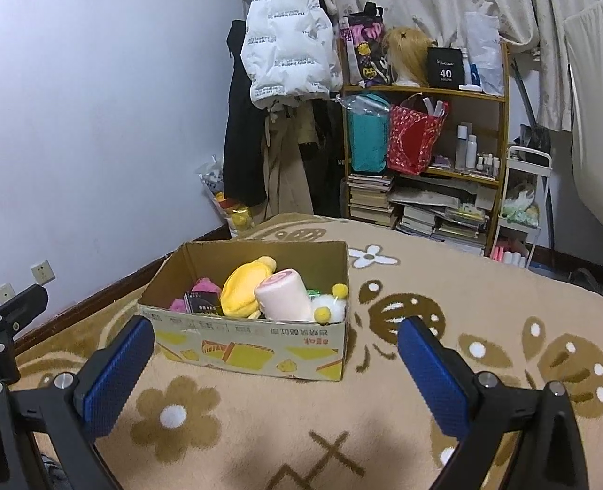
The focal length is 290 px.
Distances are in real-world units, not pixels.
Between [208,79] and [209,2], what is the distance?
0.452 metres

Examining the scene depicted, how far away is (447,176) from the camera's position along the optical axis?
1063mm

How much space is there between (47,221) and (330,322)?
44.86 inches

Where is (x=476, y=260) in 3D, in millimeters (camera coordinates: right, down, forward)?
(359, 34, 513)

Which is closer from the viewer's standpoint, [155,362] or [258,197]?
[155,362]

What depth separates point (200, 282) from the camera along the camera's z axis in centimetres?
40.2

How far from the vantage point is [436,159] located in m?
1.104

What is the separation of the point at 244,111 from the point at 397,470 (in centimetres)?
121.7

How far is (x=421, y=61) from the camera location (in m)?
0.899

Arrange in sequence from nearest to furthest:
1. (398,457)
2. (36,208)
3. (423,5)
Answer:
(398,457) < (36,208) < (423,5)

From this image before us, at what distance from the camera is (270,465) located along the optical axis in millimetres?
233

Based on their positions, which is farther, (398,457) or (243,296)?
(243,296)

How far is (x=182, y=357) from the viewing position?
1.120 ft

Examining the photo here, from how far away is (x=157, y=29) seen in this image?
882 mm

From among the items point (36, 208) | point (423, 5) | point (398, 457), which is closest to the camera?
point (398, 457)

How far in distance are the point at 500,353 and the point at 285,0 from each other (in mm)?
1188

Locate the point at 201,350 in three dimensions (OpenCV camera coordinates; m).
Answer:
(-0.120, 0.131, 0.323)

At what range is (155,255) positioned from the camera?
4.097 feet

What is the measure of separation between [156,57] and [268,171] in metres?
0.739

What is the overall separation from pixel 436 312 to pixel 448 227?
0.875 meters

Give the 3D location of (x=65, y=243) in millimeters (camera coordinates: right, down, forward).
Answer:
(-940, 3, 876)

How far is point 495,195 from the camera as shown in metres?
0.986

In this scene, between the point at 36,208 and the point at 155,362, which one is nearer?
the point at 155,362
